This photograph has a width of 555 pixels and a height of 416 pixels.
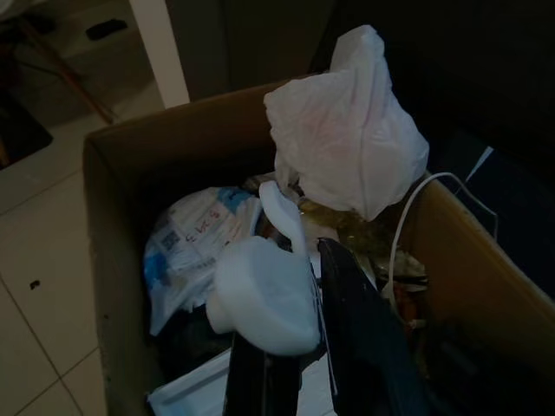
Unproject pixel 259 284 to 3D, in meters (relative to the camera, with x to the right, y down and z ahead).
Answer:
(-0.003, 0.014, 0.062)

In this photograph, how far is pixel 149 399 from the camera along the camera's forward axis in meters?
0.33

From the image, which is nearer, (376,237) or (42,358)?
(376,237)

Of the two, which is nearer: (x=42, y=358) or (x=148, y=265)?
(x=148, y=265)

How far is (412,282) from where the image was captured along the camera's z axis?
41.9cm

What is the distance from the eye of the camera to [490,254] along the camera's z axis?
314 mm

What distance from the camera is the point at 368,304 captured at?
72 millimetres

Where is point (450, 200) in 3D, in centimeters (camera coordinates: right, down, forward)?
(17.4, -0.4, 35.3)

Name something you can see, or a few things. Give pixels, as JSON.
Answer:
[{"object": "white bag", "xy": [347, 139]}]

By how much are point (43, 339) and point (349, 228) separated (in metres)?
0.92

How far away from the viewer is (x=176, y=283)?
416mm

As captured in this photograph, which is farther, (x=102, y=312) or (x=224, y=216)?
(x=224, y=216)

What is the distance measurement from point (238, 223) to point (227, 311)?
0.39 metres

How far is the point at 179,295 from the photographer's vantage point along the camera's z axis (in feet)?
1.34

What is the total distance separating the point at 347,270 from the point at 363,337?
0.02m

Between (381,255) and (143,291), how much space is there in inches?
11.53

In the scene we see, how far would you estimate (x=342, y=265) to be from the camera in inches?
3.22

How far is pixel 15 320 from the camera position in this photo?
0.93 m
